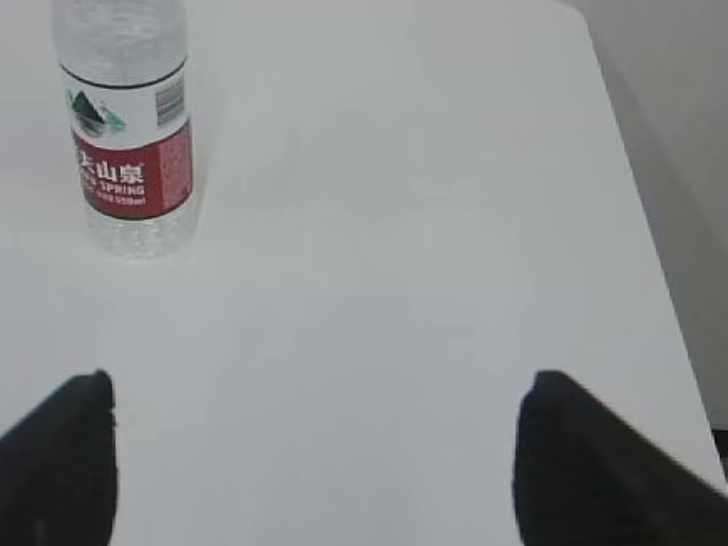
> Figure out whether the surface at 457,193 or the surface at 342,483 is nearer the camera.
The surface at 342,483.
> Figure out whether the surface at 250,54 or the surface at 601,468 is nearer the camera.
The surface at 601,468.
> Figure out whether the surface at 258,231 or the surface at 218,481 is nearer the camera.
The surface at 218,481.
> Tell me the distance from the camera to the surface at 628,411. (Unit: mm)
442 millimetres.
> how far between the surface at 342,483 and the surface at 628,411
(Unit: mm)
157 millimetres.
